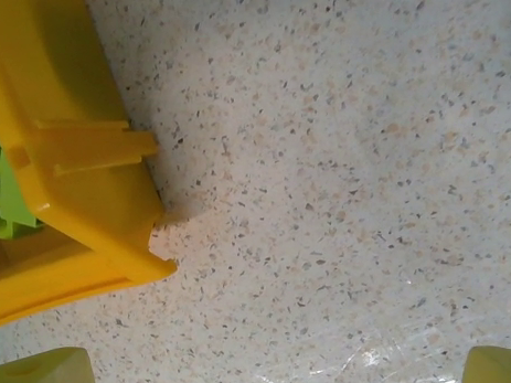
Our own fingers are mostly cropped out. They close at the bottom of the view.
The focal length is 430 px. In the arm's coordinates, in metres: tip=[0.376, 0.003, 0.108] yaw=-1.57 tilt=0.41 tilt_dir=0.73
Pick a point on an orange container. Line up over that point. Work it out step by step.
Orange container: pixel (49, 83)
Going straight down, the gripper lands at: (337, 252)
Gap right in the picture: about -0.092 m
Gap up in the picture: about 0.069 m
Picture right, in the arm's axes = (cos(yaw), sin(yaw)) = (cos(-1.57), sin(-1.57)) = (0.001, -1.000)
Picture up, in the arm's axes = (-sin(yaw), cos(yaw)) = (1.000, 0.001)
Move = gap right * picture right + gap up * picture up = -0.092 * (0.001, -1.000) + 0.069 * (1.000, 0.001) = (0.069, 0.092) m
New position = tip + move = (0.376, 0.003) + (0.069, 0.092) = (0.445, 0.095) m
Length of the move = sqrt(0.069^2 + 0.092^2) = 0.115 m
Lined up to begin with (within 0.02 m)? 0.115 >= 0.02, so no
